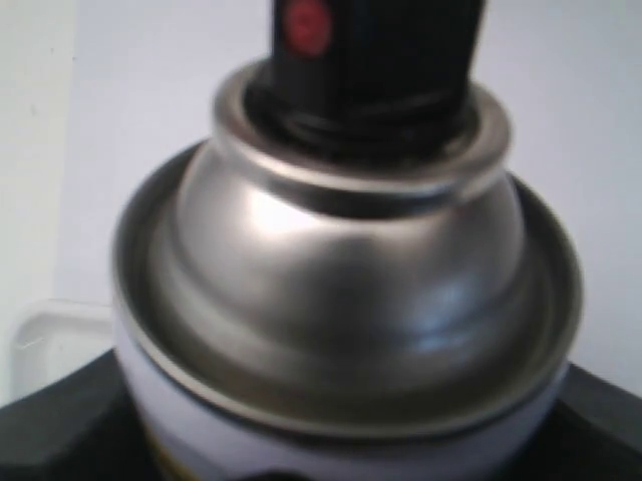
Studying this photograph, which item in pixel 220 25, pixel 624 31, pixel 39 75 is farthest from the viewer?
pixel 39 75

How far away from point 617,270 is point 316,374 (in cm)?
13.1

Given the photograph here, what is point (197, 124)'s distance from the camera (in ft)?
0.672

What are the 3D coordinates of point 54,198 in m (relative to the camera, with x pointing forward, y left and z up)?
(0.234, 0.124, 0.009)

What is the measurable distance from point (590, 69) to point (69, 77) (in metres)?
0.210

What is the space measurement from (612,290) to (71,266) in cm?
22.0

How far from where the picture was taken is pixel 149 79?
0.211m

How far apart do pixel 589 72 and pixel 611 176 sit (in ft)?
0.109

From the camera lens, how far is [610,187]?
0.156m

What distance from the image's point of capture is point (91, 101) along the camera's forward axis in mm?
222

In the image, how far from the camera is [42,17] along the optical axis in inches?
9.02

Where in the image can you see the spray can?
(341,291)

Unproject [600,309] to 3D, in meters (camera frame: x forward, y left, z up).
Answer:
(0.159, -0.089, -0.029)

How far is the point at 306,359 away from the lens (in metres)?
0.065

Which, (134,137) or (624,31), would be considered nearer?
(624,31)

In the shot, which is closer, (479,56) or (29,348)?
(479,56)

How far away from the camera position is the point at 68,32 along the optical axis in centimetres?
22.4

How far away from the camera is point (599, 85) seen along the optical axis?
0.508 ft
